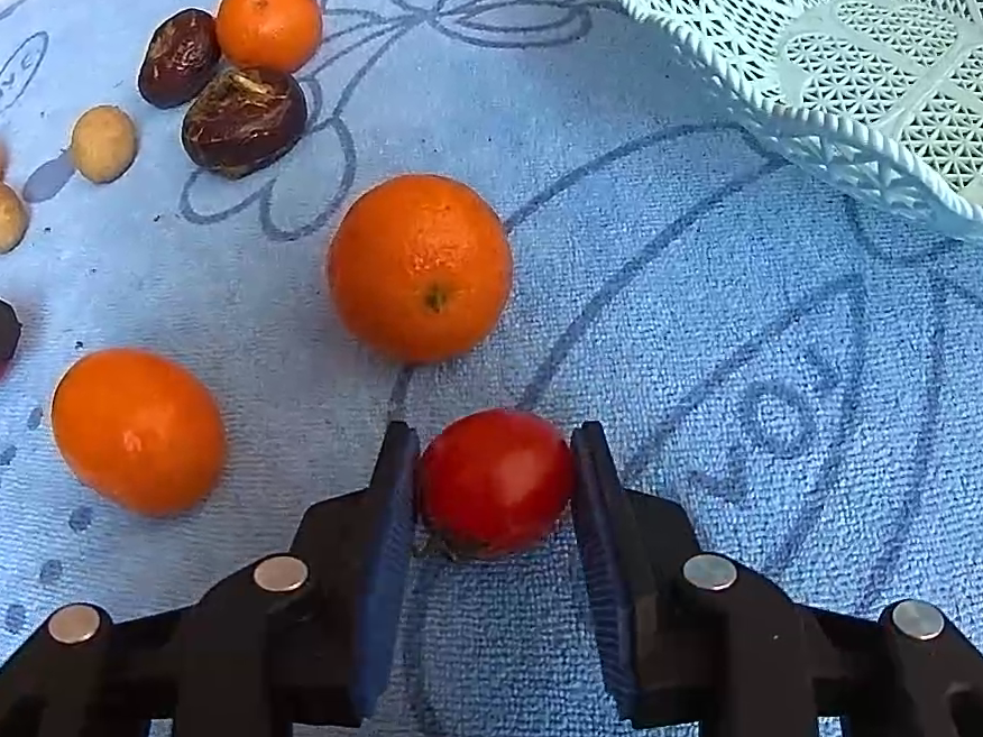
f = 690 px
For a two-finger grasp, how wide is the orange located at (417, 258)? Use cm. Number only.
3.7
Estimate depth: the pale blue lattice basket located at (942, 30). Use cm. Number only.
19.0
